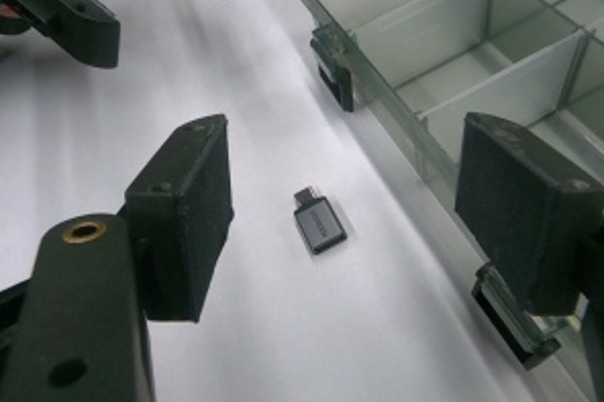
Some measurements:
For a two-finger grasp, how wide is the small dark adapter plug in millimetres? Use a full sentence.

The true width of the small dark adapter plug is 13 mm.

